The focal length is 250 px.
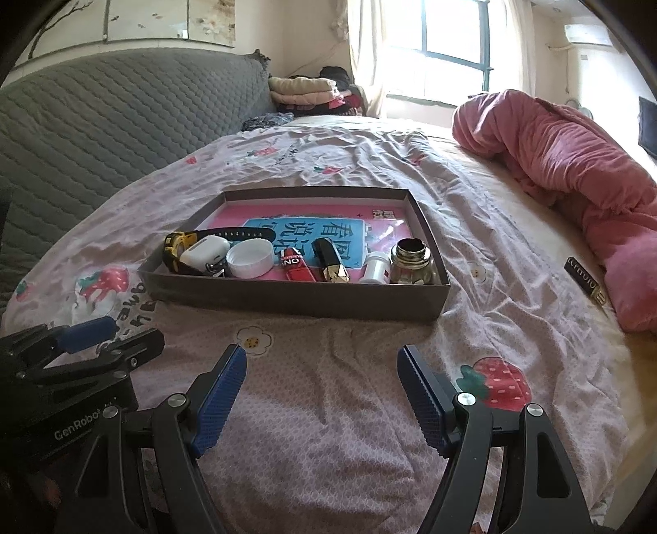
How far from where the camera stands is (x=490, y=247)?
0.285 m

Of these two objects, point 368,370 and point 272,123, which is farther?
point 272,123

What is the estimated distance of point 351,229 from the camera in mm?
318

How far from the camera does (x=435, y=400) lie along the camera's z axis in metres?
0.073

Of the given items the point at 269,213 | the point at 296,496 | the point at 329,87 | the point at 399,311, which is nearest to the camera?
the point at 296,496

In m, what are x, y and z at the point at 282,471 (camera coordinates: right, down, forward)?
(-0.025, 0.115, 0.120)

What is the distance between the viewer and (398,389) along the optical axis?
0.536 ft

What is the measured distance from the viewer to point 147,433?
5.5 cm

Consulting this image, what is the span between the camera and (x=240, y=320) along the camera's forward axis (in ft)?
0.718

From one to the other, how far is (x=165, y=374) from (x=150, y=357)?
0.057 meters

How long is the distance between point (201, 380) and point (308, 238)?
0.785ft

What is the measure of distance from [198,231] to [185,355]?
0.527ft

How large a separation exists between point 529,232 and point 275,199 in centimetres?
45.8

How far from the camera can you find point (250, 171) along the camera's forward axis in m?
0.538

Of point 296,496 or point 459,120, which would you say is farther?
point 459,120

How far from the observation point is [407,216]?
338 mm

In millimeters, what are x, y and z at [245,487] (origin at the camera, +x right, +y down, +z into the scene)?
(-48, 126, 112)

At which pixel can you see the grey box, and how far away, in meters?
(296, 296), 0.202 meters
